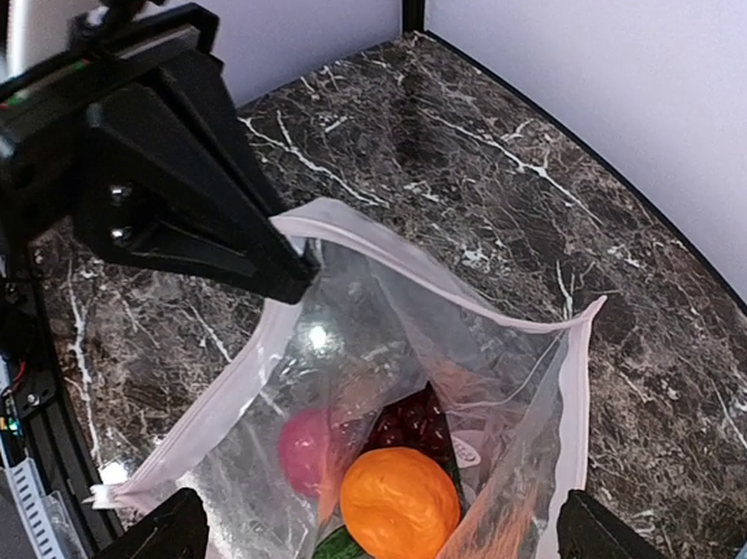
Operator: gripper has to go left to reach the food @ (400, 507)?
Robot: no
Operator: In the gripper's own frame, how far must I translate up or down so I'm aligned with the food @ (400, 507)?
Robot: 0.127 m down
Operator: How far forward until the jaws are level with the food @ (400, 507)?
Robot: approximately 0.100 m
